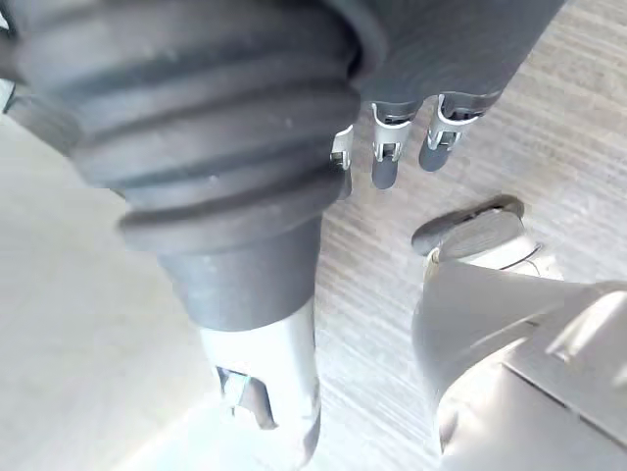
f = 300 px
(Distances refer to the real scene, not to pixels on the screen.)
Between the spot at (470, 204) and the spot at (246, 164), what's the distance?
Approx. 60.1 centimetres
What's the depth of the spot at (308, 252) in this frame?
Approx. 7.1 centimetres
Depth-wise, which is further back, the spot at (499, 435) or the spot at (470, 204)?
The spot at (470, 204)
